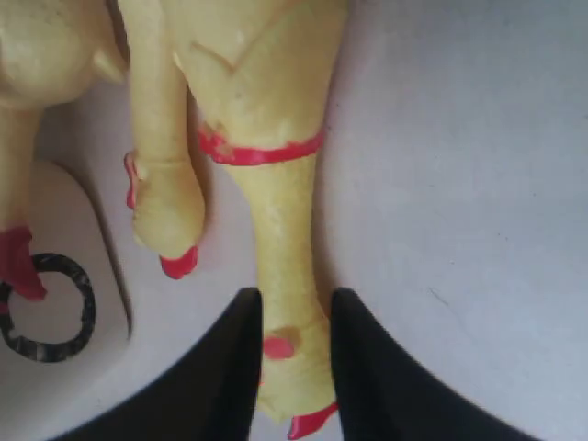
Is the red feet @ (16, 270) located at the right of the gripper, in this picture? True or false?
false
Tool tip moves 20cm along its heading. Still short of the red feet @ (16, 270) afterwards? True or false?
false
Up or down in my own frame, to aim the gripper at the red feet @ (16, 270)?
down
